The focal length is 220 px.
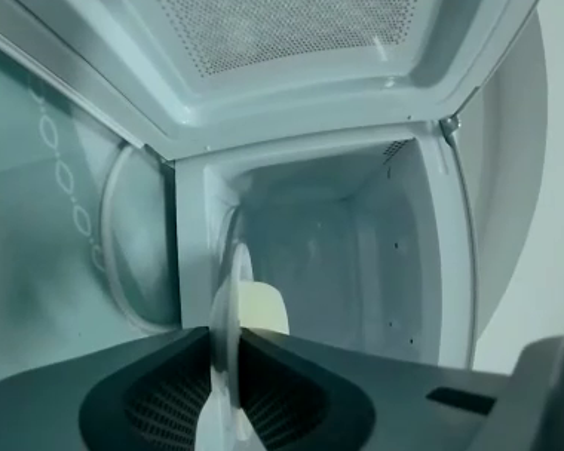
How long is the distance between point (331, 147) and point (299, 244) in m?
0.260

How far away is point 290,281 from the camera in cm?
41.7

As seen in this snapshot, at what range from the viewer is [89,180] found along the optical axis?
0.103 m

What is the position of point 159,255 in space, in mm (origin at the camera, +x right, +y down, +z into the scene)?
(-105, 28, 173)

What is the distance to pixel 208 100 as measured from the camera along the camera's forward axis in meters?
0.121

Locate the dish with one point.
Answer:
(224, 313)

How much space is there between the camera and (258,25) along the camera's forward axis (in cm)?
8.4

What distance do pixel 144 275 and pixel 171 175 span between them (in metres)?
0.101

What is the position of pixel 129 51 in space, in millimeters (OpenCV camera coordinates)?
(-67, -85, 73)

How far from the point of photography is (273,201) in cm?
39.9

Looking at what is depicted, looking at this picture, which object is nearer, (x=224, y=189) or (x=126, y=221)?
(x=126, y=221)

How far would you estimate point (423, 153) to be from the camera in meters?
0.168

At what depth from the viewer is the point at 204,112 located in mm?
128

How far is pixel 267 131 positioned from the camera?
15.4cm

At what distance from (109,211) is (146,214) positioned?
43mm

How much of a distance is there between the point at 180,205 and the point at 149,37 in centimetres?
13.0

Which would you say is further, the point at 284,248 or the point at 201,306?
the point at 284,248

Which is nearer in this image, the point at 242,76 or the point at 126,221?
the point at 242,76
